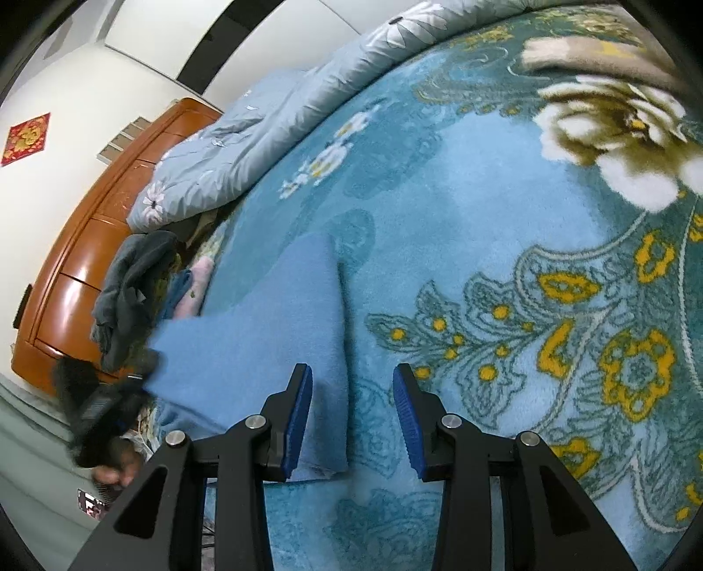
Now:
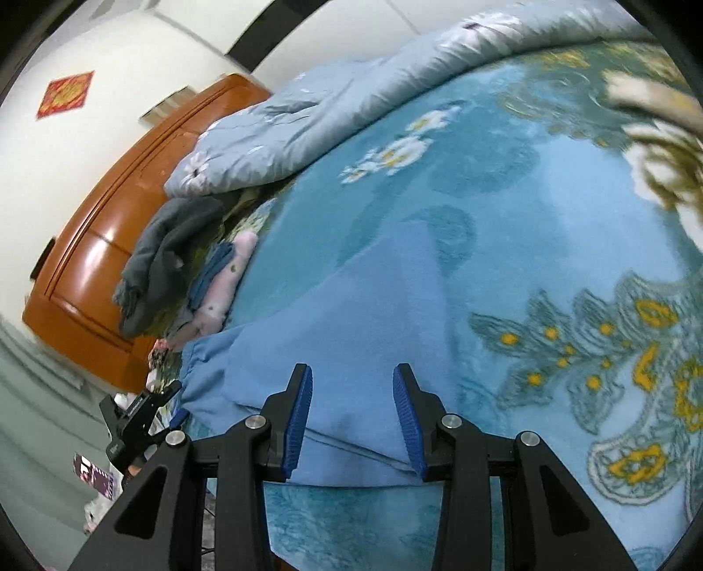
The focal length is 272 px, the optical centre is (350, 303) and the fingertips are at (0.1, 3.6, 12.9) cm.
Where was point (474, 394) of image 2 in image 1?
[368, 391]
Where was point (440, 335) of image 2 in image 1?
[333, 337]
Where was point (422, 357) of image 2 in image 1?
[317, 359]
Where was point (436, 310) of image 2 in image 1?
[329, 314]
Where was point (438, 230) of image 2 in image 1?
[344, 235]
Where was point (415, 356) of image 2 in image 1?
[311, 360]
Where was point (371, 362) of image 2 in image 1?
[277, 368]
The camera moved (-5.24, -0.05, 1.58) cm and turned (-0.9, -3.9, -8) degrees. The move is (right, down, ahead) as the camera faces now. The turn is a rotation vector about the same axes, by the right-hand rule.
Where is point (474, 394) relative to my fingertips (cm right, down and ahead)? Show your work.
Match in image 1: (368, 391)
Lens distortion: too large to triangulate
Estimated depth: about 12.6 cm
Right of the camera: about 6.5 cm
Down from the camera: about 4.8 cm
From the fingertips = (right, down, depth) - fingertips = (6.5, 4.8, 12.6) - (0.1, 3.6, 12.9) = (6.4, 1.2, -0.3) cm
Between the fingers? no
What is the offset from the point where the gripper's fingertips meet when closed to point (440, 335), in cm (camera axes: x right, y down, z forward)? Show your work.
Match in image 1: (333, 337)
Lens distortion: small
Without the rotation = (333, 337) rotated by (0.9, 3.9, 8) degrees = (347, 331)
Shift in x = 347 - 440 = -93 px
Pixels from centre = 347 - 350 = -3 px
Depth = (focal length * move right - pixels from centre * move ahead) / shift = (272 * (-5.24) - (-3) * 1.58) / (-93) = (-1425.28 - (-4.74)) / (-93) = -1420.54 / (-93) = 15.3 cm
Right of the camera: about 5.3 cm
Down from the camera: about 1.9 cm
From the fingertips = (right, down, depth) - fingertips = (5.3, 1.9, 15.3) - (0.1, 3.6, 12.9) = (5.2, -1.7, 2.4) cm
Between the fingers? no
